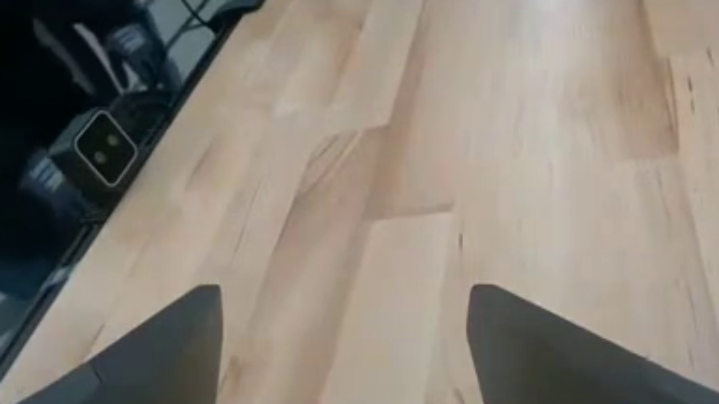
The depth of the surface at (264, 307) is 28 cm.
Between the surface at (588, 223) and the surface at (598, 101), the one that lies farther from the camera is the surface at (598, 101).
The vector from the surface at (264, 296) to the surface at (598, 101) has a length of 19 cm.
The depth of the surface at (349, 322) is 26 cm.
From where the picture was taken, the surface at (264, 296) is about 29 cm away.
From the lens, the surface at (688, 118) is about 28 cm away.
